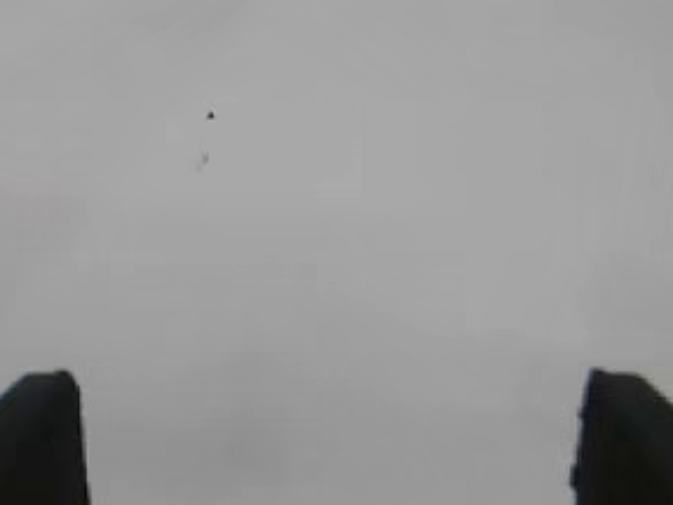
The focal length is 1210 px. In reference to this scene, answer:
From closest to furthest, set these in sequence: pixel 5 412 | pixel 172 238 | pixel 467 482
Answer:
pixel 5 412
pixel 467 482
pixel 172 238

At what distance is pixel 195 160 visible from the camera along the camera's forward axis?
0.444 metres

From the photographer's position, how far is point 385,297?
41.1 centimetres

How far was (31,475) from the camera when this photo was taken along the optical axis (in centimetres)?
10.4

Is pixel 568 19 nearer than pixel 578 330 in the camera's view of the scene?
No

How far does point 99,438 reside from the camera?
1.275 feet

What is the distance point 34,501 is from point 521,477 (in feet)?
0.945

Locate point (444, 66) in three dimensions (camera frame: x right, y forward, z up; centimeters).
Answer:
(4.2, 46.6, 7.2)

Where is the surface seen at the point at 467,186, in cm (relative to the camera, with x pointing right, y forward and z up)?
(4.7, 43.4, 2.4)

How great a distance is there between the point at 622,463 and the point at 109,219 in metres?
0.342

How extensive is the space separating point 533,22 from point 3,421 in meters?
0.399

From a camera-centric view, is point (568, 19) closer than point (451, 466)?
No

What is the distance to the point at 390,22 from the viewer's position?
1.573ft

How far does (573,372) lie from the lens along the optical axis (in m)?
0.394

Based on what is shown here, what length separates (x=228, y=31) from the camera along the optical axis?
1.576 feet

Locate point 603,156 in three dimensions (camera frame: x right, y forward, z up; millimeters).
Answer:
(97, 439, 35)

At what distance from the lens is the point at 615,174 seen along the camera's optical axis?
17.11 inches

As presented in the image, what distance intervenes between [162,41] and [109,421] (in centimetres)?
16.3

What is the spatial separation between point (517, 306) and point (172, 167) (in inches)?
5.32

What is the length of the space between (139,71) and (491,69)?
0.448 feet

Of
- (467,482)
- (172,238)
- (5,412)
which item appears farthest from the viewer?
(172,238)

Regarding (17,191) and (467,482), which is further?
(17,191)

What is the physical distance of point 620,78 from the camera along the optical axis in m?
0.459
